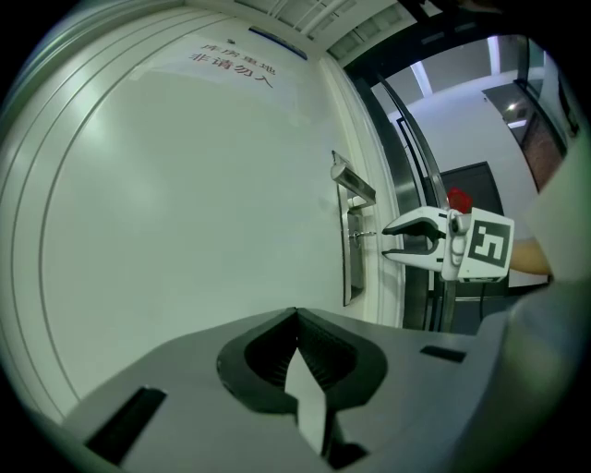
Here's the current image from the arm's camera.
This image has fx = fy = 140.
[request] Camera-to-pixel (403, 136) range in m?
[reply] Approx. 1.076 metres
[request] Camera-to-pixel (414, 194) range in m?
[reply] Approx. 0.461 metres
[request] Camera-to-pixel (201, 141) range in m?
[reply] Approx. 0.132 metres
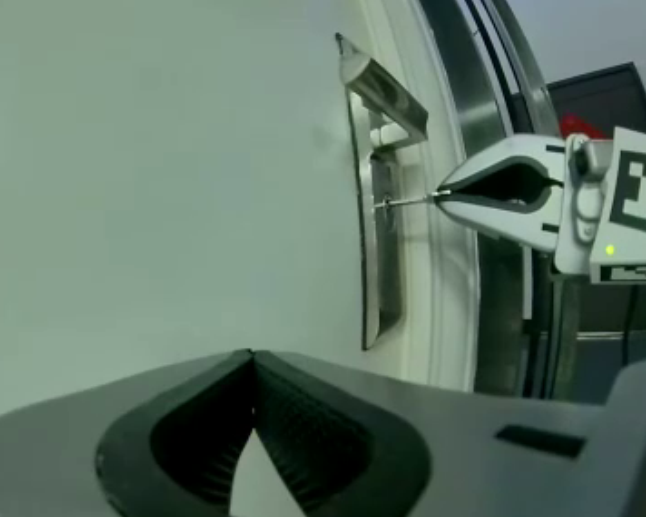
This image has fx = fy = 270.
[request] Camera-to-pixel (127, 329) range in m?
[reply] Approx. 0.112 metres
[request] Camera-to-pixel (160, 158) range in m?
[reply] Approx. 0.121 metres
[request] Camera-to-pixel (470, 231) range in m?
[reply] Approx. 0.374 metres
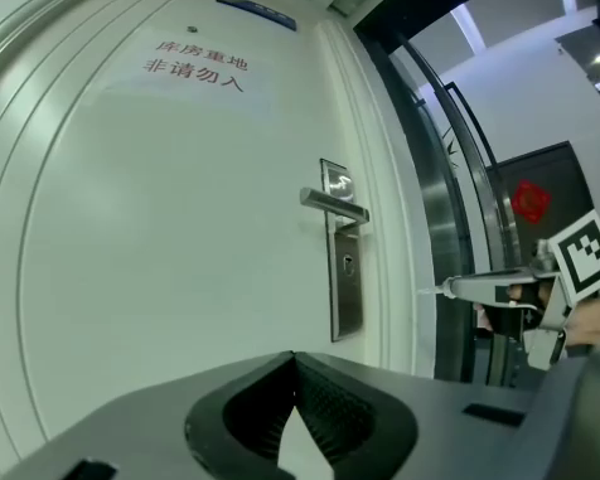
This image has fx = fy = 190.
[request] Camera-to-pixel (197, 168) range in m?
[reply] Approx. 0.237 metres
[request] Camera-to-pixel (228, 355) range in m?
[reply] Approx. 0.202 metres
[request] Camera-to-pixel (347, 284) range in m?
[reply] Approx. 0.322 metres
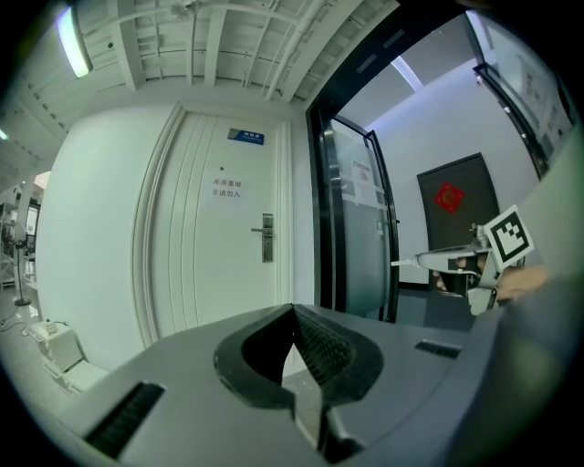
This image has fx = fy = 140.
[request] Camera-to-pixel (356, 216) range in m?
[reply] Approx. 1.093 metres
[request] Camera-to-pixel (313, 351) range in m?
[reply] Approx. 0.074 metres
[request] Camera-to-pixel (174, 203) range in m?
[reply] Approx. 0.716 metres
